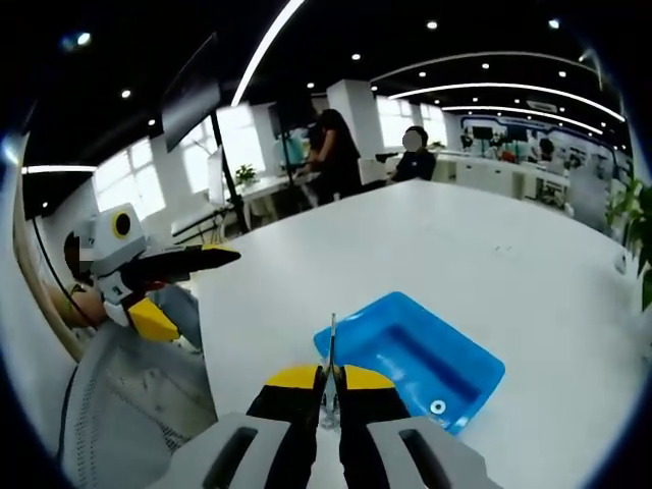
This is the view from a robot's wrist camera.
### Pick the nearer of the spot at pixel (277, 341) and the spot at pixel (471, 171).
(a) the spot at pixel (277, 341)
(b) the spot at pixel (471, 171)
(a) the spot at pixel (277, 341)

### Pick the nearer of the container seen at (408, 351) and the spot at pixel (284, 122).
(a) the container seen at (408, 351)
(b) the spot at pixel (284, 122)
(a) the container seen at (408, 351)

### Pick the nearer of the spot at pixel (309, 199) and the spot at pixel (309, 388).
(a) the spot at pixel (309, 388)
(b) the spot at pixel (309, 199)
(a) the spot at pixel (309, 388)

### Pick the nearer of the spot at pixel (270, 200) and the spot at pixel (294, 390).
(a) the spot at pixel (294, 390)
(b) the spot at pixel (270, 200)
(a) the spot at pixel (294, 390)

